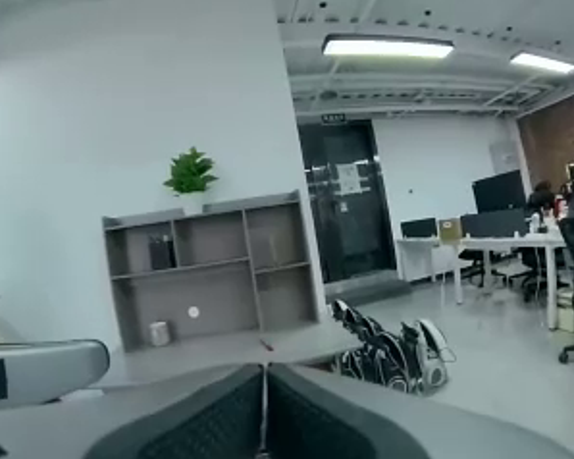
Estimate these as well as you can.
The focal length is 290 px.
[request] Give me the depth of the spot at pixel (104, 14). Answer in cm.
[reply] 123
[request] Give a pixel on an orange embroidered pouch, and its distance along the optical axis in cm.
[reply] Not in this picture.
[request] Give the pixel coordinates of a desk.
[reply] (205, 346)
